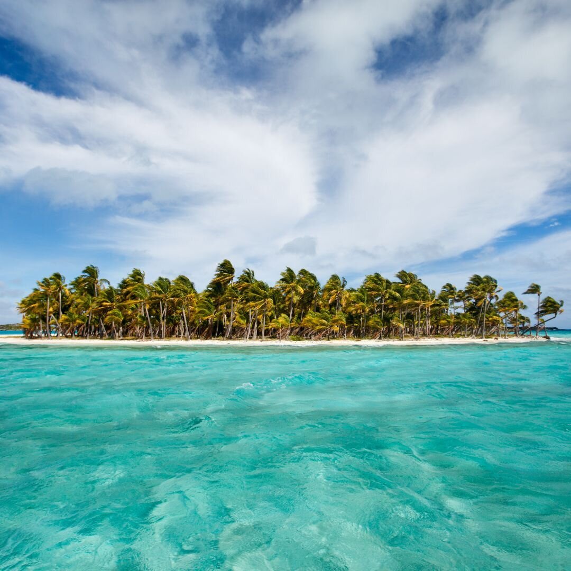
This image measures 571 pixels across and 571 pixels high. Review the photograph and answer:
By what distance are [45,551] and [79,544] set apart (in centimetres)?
39

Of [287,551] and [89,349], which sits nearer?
[287,551]

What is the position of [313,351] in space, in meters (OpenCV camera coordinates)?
(3.46, 8.27, 42.81)

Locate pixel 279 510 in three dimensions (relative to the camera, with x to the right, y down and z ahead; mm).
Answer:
(-91, 3701, 5652)

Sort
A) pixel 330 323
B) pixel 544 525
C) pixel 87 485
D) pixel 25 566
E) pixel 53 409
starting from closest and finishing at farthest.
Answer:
pixel 25 566 < pixel 544 525 < pixel 87 485 < pixel 53 409 < pixel 330 323

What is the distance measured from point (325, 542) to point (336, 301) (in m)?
68.1

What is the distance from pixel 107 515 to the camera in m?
5.44

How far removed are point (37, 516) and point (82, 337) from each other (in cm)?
7982

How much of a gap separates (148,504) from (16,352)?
44.9m

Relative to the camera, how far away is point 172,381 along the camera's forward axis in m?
18.7

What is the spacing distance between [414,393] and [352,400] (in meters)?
3.58

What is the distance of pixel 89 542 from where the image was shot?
4.83 m

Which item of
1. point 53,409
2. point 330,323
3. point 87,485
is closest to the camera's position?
point 87,485

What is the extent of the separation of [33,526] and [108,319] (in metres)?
59.7

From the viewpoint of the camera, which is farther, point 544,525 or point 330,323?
point 330,323

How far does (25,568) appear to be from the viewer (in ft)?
14.0

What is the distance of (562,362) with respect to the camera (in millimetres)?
30250

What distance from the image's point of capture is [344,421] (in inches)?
426

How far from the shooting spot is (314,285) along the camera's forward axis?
6988 cm

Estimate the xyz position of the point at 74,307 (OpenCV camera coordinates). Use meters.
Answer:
(-41.42, 4.41, 67.38)

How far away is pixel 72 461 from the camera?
756 cm

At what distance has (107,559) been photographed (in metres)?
4.48

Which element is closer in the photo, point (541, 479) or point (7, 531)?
point (7, 531)
